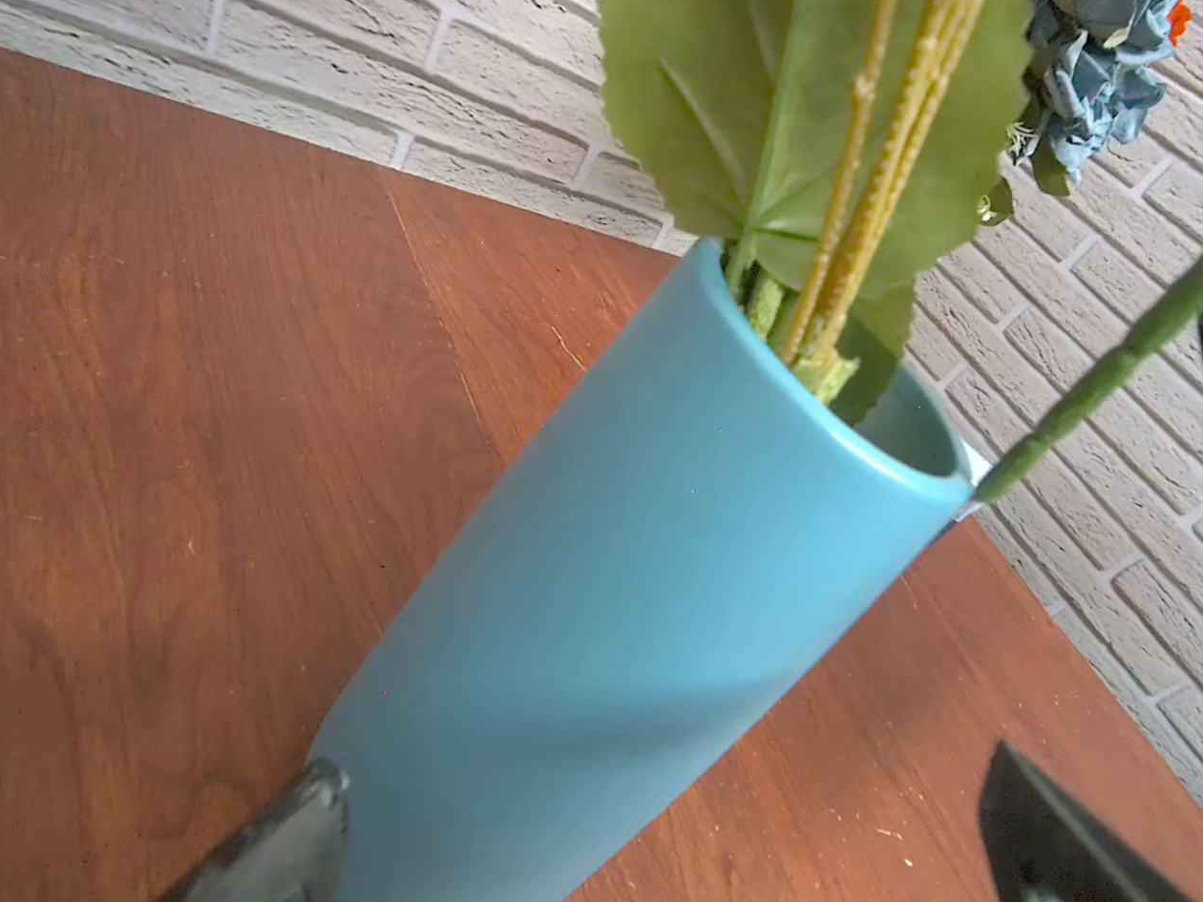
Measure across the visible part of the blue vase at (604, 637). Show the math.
Physical size ~ 7.7 cm
Opposite edges: (466, 523), (732, 744)
Size in the image = sqrt((732 - 466)**2 + (744 - 523)**2) = 346 px
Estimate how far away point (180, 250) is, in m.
0.334
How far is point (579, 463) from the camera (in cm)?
13.0
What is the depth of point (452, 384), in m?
0.384
